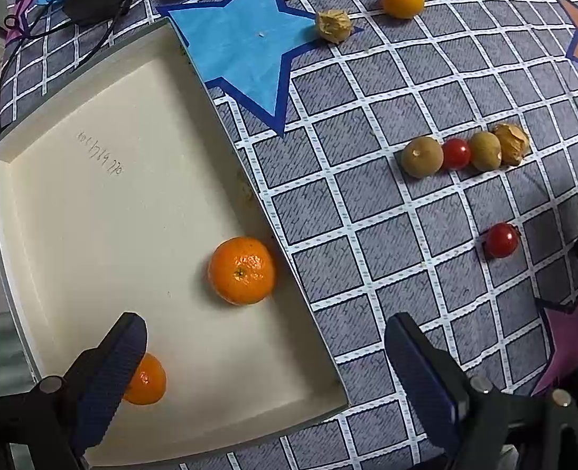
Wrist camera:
Find a grey checked tablecloth and give the pixel. It may not be in the frame, in which case answer "skip".
<404, 206>
